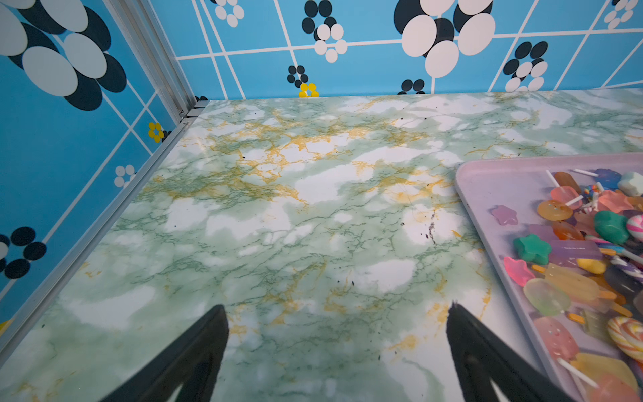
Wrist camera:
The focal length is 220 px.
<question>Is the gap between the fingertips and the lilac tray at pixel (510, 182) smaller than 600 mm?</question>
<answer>yes</answer>
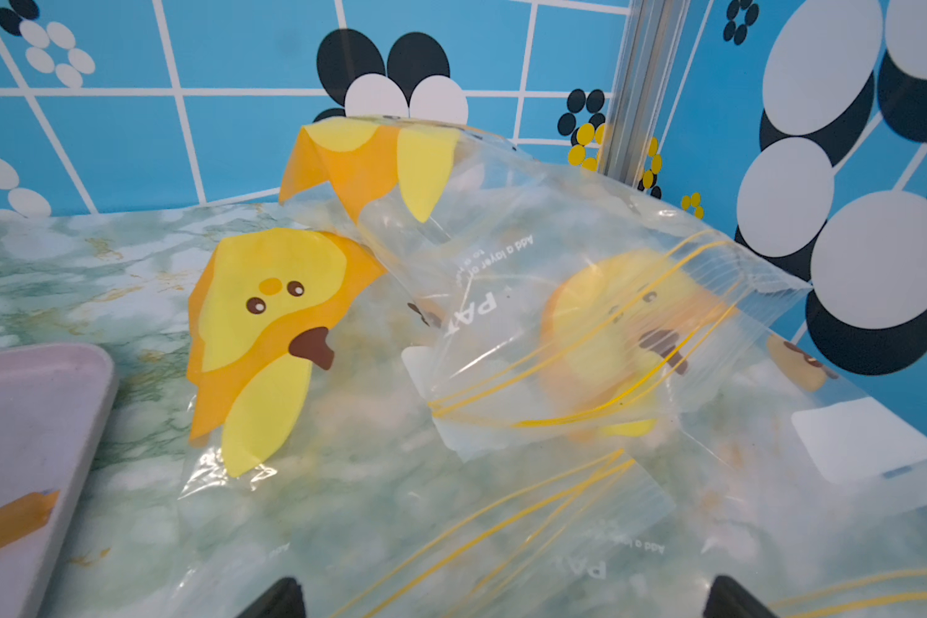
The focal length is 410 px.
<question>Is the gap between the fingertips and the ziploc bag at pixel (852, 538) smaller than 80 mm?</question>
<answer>no</answer>
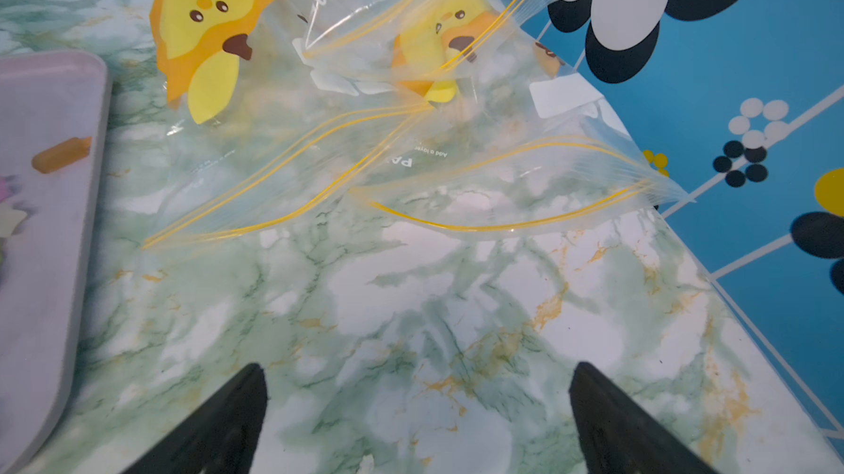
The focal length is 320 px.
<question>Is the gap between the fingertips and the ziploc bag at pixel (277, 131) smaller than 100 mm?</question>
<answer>no</answer>
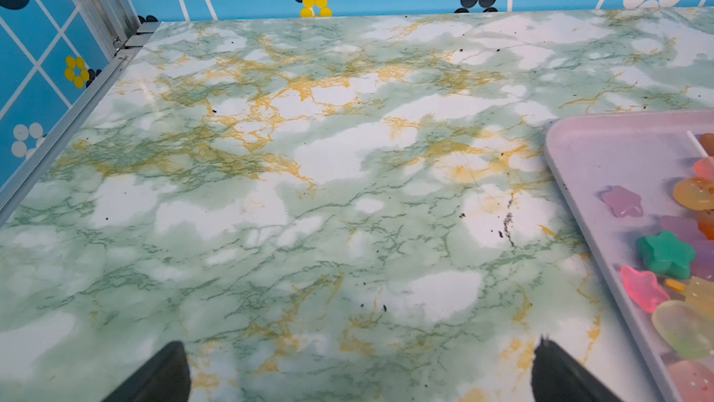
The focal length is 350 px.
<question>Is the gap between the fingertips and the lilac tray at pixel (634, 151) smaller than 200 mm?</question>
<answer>no</answer>
